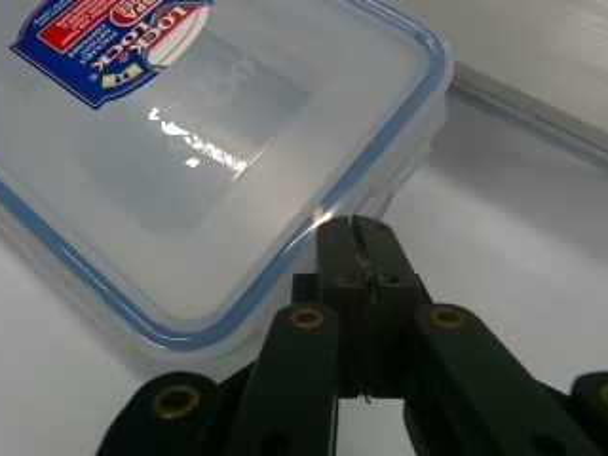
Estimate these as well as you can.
pixel column 232, row 133 or pixel column 536, row 37 farther away ... Pixel column 536, row 37
distance from camera to pixel column 0, row 225 ... 7.3 in
pixel column 19, row 361 distance to camera ... 6.5 in
Euclidean distance pixel column 232, row 133 to pixel column 12, row 299 ... 4.6 in
pixel column 12, row 299 camera range ... 6.9 in
